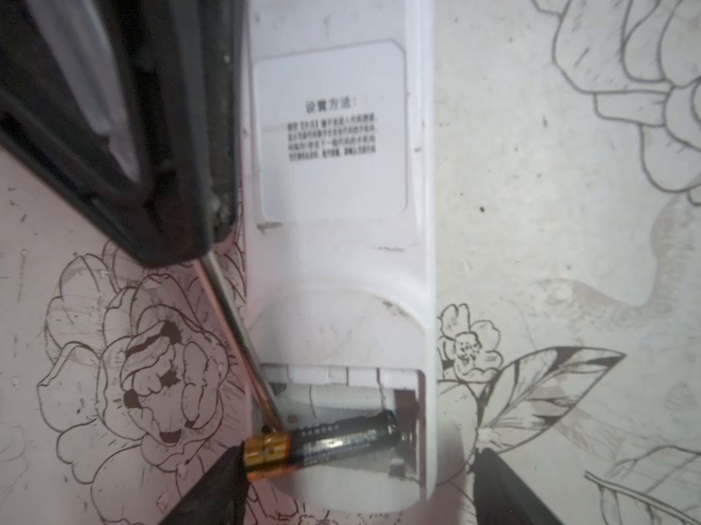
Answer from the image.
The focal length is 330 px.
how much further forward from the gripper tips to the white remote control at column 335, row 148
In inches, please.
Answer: 1.2 in or so.
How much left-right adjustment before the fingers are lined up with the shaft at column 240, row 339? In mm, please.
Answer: My estimate is 29 mm to the left.
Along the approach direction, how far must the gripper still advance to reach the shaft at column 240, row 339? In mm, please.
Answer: 7 mm from the fingertips.
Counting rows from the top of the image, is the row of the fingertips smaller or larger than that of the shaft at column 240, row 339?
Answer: The row number is larger for the fingertips.
